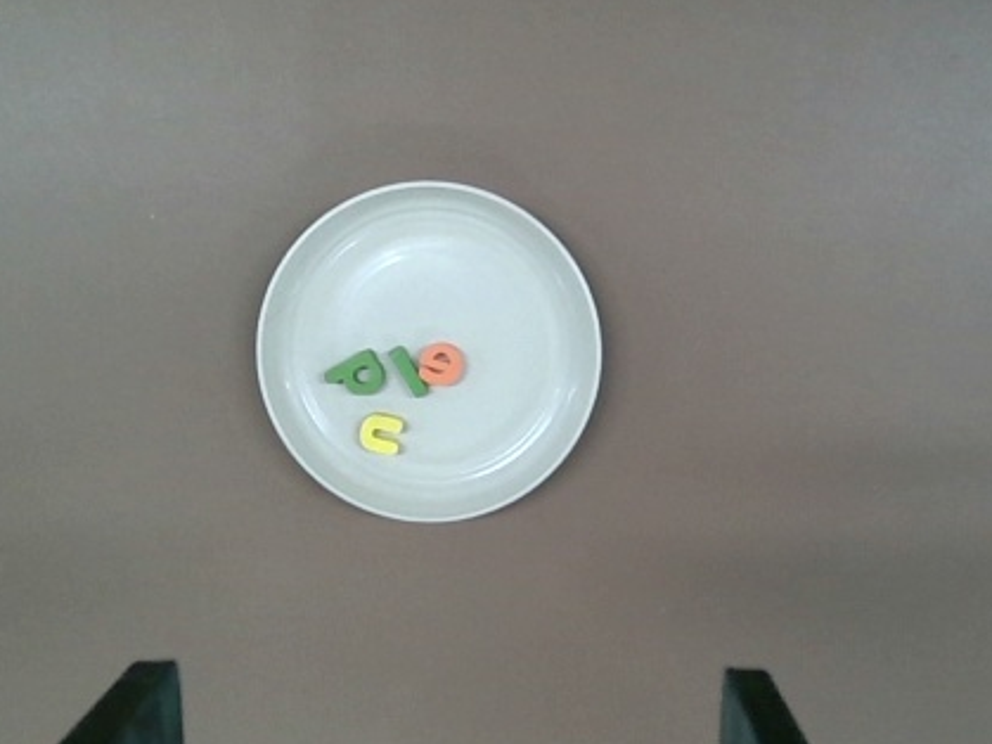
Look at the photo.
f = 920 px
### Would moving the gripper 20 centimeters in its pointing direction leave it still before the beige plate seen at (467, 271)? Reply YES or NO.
YES.

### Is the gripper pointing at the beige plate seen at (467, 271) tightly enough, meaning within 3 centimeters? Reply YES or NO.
NO.

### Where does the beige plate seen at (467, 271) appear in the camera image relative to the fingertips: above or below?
Above.

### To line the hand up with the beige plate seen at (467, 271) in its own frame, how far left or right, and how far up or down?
Left: 1.6 centimeters / up: 6.4 centimeters.

